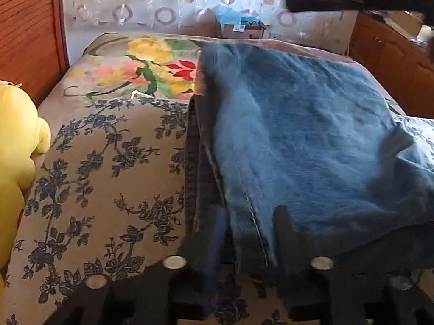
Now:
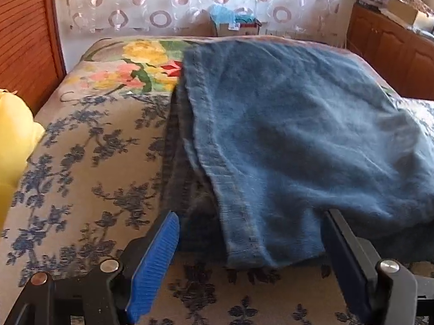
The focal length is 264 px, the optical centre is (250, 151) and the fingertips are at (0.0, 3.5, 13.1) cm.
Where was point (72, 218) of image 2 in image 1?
[94, 231]
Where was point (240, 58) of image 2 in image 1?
[257, 65]
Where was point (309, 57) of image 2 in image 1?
[321, 71]
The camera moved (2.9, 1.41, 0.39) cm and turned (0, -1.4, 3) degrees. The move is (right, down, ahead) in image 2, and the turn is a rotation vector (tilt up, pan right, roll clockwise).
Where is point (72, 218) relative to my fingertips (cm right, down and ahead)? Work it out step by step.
In image 1: (94, 231)
Lens distortion: too large to triangulate
Depth ~ 16.8 cm
Right of the camera ~ -14.0 cm
Down from the camera ~ 5.2 cm
Offset = (right, down, depth) - fingertips = (-14.0, 5.2, 16.8) - (0.0, 3.5, 13.1) = (-14.0, 1.7, 3.7) cm
If I closed now, would that point be between the fingertips? no
